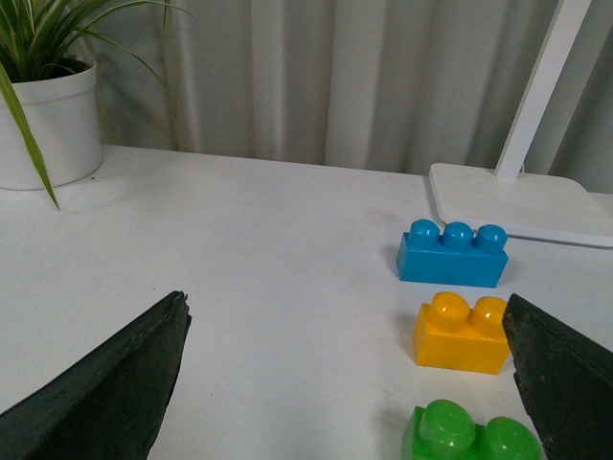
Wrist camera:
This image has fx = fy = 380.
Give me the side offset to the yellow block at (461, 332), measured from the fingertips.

4.0 in to the right

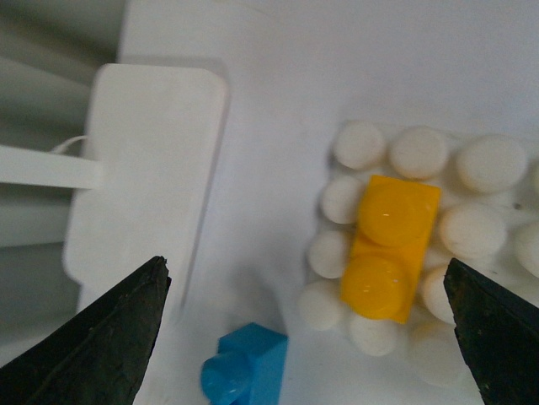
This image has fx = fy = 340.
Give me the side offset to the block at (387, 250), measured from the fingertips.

1.8 in to the right

